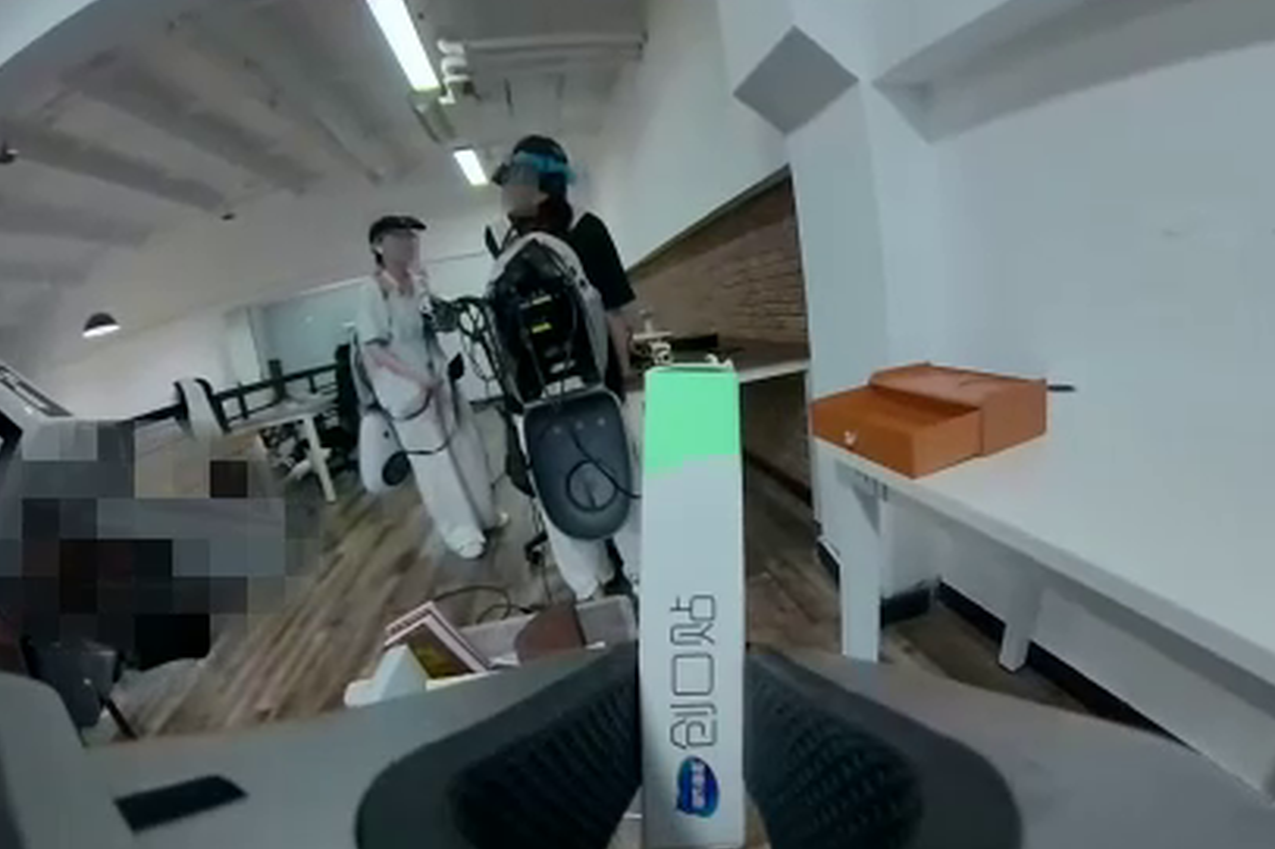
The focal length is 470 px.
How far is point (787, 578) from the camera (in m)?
1.73
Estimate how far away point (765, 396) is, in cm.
259.7
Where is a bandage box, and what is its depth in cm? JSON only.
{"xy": [690, 640], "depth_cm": 9.9}
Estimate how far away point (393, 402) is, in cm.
196.6
